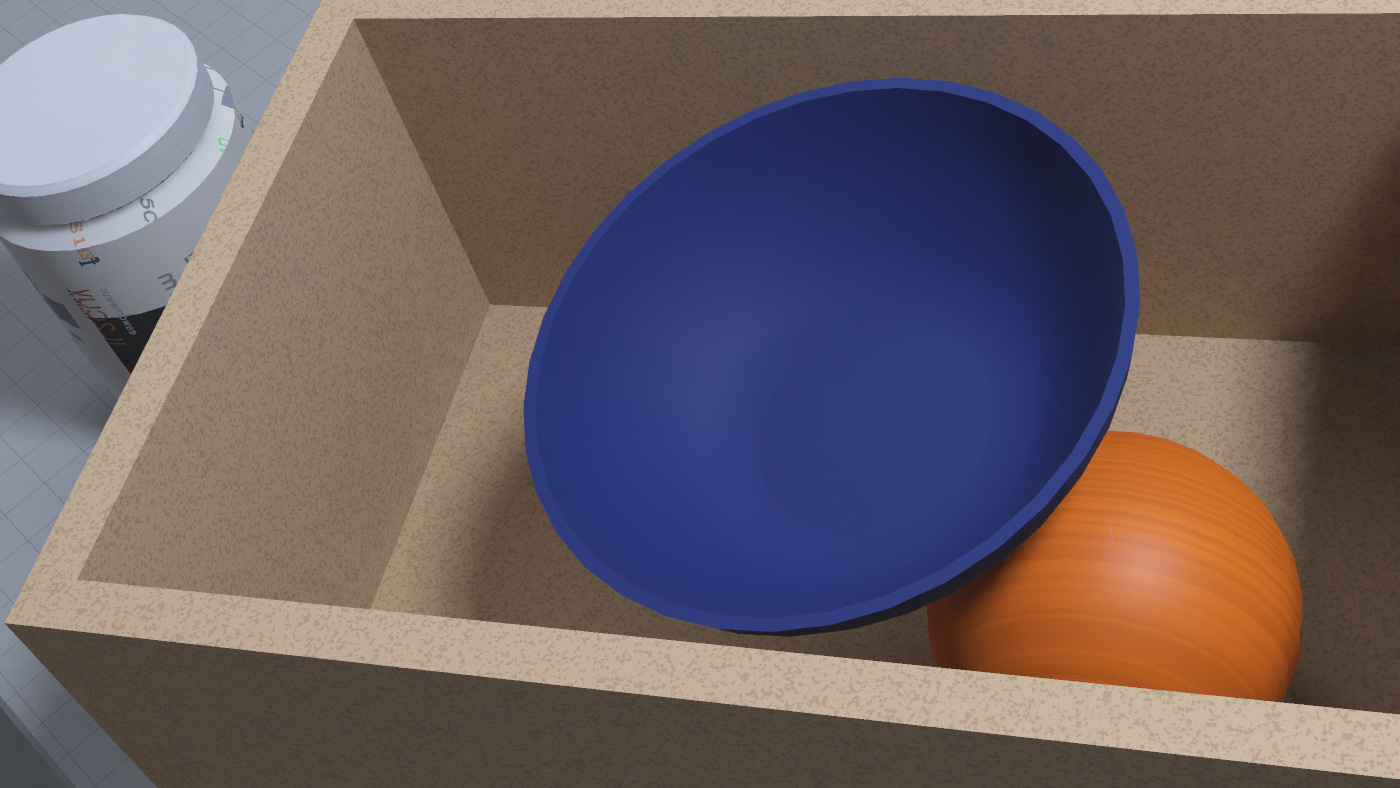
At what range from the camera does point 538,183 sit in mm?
575

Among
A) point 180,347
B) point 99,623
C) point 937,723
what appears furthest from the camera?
point 180,347

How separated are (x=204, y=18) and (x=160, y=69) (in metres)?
0.213

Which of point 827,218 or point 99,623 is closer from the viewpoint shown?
point 99,623

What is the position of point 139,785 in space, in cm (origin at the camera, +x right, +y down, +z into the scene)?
(-15.1, 10.5, 55.1)

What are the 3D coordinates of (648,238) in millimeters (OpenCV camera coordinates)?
(-12, -37, 486)

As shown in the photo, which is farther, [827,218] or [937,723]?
[827,218]

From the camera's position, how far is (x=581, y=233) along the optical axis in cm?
58.8

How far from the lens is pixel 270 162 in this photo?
51.1 centimetres

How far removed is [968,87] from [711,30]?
0.260 ft

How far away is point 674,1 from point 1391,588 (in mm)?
228

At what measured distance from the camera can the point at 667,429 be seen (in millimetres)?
481

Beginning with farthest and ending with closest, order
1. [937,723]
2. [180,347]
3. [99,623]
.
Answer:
[180,347] → [99,623] → [937,723]

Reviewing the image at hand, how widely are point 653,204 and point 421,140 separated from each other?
4.48 inches

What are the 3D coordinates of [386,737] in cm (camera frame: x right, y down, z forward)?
(-6.7, 7.3, 43.6)

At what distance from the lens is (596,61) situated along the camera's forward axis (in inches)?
20.83

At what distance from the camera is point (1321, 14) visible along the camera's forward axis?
1.504 feet

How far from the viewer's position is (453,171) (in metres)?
0.580

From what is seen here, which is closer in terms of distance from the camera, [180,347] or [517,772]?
[517,772]

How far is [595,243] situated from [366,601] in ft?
0.466

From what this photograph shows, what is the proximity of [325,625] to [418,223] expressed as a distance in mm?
189

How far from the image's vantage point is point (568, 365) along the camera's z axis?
473 mm

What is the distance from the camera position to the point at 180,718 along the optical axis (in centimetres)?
45.6
